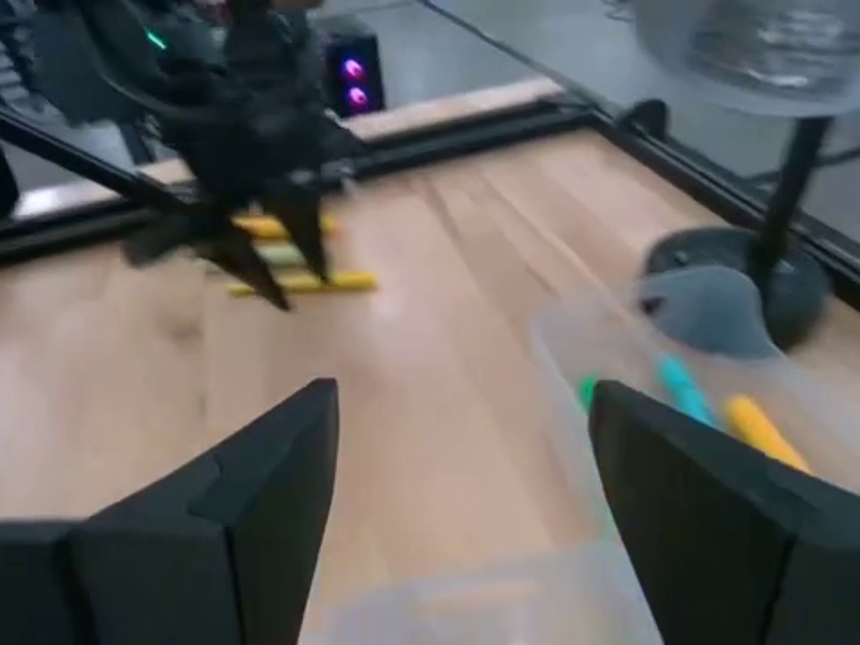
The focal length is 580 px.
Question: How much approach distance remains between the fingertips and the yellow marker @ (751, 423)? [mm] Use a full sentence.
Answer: Looking down the gripper's axis, the fingertips are behind the yellow marker @ (751, 423) by 207 mm.

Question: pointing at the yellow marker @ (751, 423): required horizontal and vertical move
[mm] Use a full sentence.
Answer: The lateral and vertical move bringing the gripper in line with the yellow marker @ (751, 423) is 205 mm right and 125 mm down.

